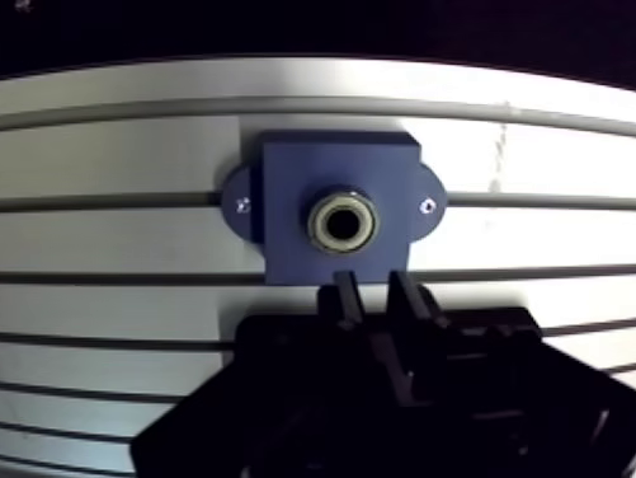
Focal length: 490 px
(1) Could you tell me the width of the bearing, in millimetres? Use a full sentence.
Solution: A gripper closing on the bearing needs an opening of about 33 millimetres.
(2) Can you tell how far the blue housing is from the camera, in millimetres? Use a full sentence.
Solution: The camera sees the blue housing at a depth of 228 millimetres.
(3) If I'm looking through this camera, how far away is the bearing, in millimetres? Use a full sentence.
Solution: The distance from the camera to the bearing comes out to 227 millimetres.
